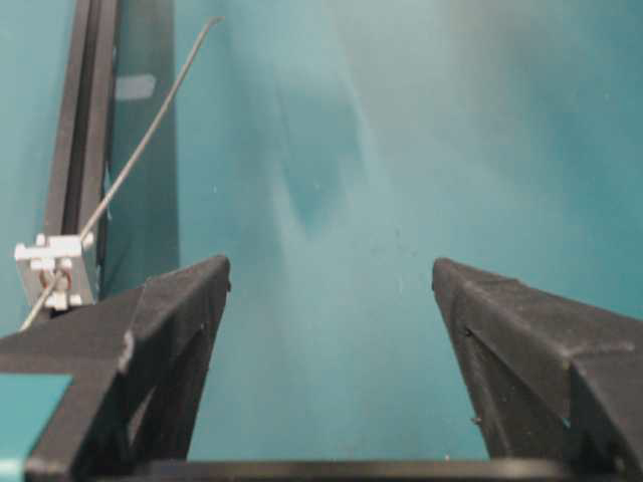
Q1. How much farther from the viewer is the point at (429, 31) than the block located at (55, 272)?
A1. About 218 millimeters.

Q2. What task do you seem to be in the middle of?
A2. I seem to be moving my open gripper over a teal surface, perhaps to work with the items at the left.

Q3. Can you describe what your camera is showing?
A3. Two dark gripper jaws are open over a teal surface, with a small pale block, a thin beige rod and dark strips at the left.

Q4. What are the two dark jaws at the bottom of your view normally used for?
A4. Gripping and holding objects

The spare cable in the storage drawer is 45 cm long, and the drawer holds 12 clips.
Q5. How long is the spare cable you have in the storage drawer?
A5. The spare cable is 45 cm long.

